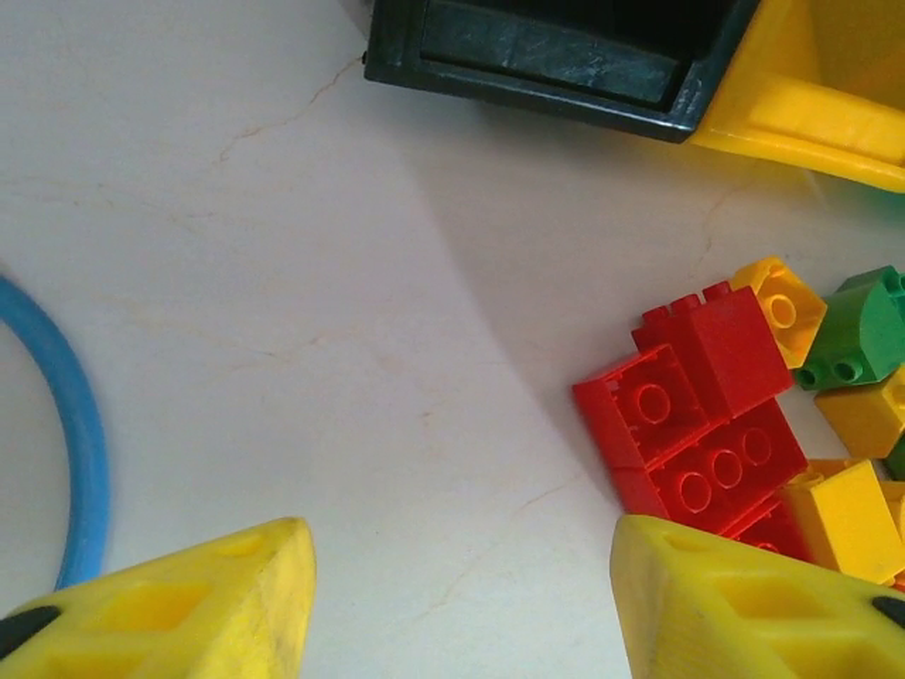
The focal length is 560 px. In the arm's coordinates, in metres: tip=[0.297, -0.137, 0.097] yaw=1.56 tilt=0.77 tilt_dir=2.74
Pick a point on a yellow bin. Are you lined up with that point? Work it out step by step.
Yellow bin: pixel (812, 88)
Where the gripper would land if lowered vertically: (369, 518)
Error right in the picture ~ 0.150 m
Error up in the picture ~ 0.150 m
Picture right, in the arm's axes = (cos(yaw), sin(yaw)) = (cos(1.56), sin(1.56)) = (0.011, 1.000)
Picture up, in the arm's axes = (-sin(yaw), cos(yaw)) = (-1.000, 0.011)
Move = error right * picture right + error up * picture up = 0.150 * (0.011, 1.000) + 0.150 * (-1.000, 0.011) = (-0.148, 0.152) m
New position = tip + move = (0.297, -0.137) + (-0.148, 0.152) = (0.149, 0.015) m
Length of the move = sqrt((-0.148)**2 + 0.152**2) = 0.212 m
Lined up (within 0.02 m)? 0.212 >= 0.02, so no
